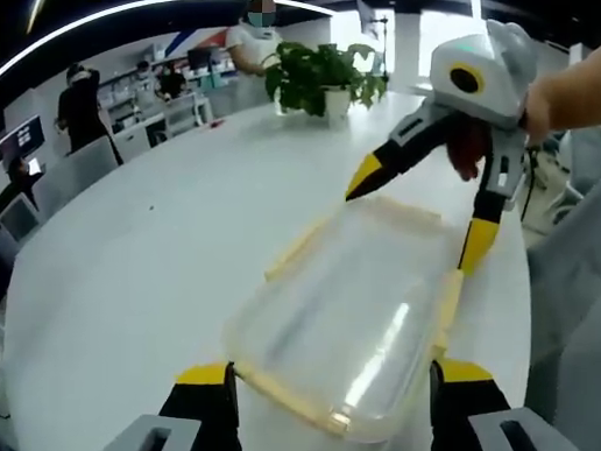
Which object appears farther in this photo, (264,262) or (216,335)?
(264,262)

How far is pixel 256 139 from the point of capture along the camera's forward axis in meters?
0.676

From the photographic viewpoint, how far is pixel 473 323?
17.2cm

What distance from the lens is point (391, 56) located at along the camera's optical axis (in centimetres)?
404.1

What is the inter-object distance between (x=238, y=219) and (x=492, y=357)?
0.343 metres

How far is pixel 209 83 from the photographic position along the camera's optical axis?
3319mm

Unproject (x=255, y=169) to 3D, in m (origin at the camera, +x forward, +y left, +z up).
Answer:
(0.486, 0.092, 0.113)

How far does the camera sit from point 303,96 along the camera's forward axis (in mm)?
681

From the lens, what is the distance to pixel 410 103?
1.174m

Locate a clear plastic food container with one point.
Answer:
(344,317)

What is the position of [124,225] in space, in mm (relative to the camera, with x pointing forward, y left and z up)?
(387, 342, 9)

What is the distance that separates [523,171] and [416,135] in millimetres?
99

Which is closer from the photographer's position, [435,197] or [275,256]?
[275,256]

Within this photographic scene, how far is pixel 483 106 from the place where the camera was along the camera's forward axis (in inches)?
5.10

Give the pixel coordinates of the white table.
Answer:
(129, 272)

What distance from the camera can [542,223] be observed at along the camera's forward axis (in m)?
1.314

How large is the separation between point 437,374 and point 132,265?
36.9cm

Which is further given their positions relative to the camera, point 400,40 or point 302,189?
point 400,40

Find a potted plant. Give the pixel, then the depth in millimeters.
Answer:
[323, 76], 611 millimeters

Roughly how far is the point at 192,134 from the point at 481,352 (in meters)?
1.078
